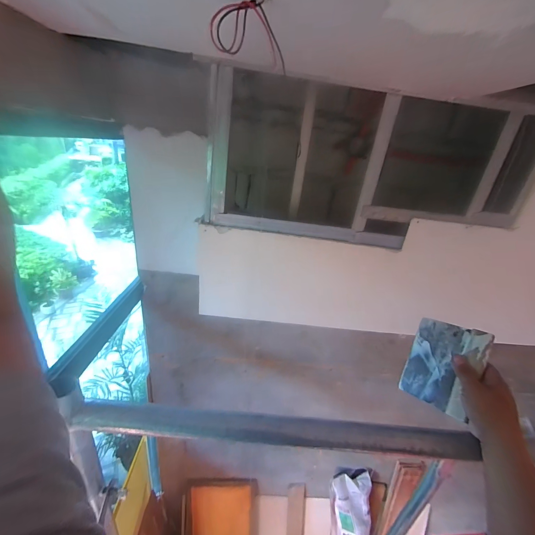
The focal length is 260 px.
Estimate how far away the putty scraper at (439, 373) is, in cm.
46.7
